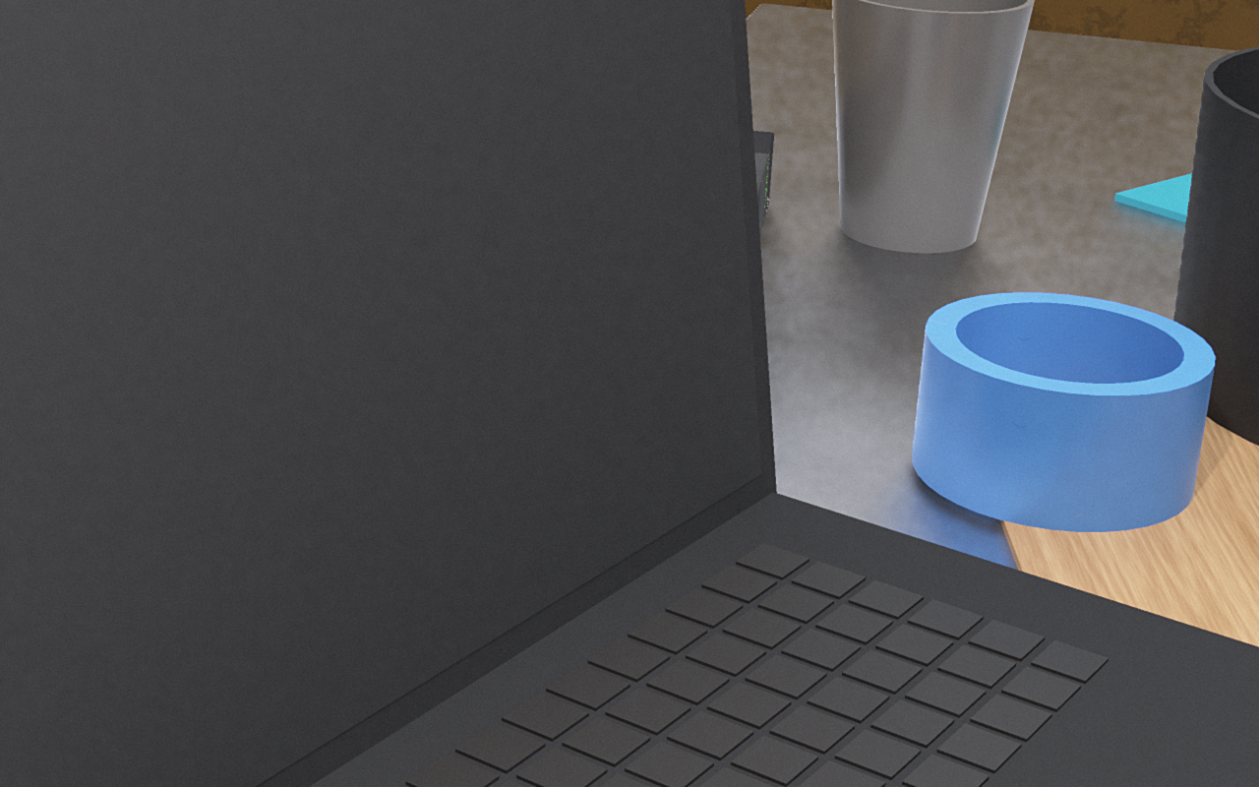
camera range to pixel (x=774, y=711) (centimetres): 55.7
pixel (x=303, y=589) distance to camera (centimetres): 50.6
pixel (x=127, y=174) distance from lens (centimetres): 44.8
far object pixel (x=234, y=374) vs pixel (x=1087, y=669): pixel (x=1087, y=669)
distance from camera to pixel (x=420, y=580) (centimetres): 54.2
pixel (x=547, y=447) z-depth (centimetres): 58.1
